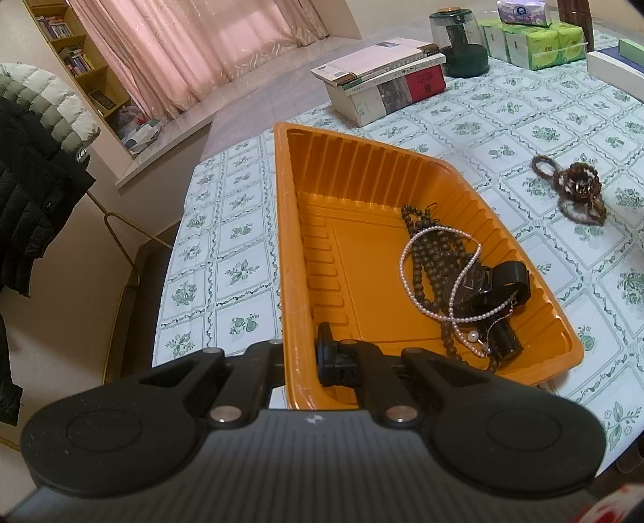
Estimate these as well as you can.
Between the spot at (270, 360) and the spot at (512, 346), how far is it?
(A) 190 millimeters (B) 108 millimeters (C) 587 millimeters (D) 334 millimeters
(A) 190 millimeters
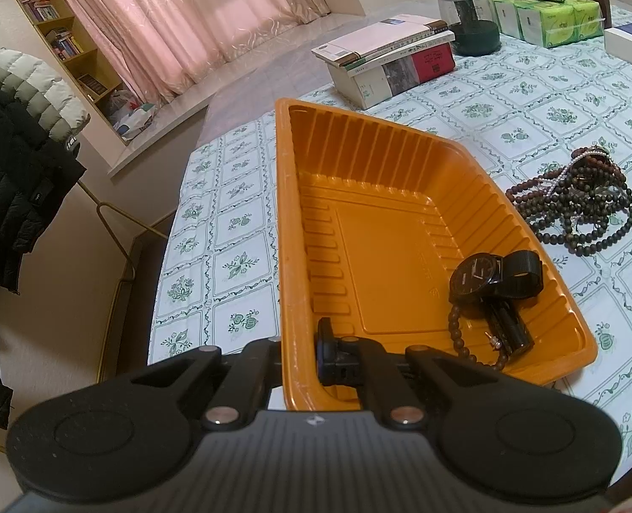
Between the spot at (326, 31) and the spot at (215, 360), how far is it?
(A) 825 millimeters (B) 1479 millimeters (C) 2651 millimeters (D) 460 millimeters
(B) 1479 millimeters
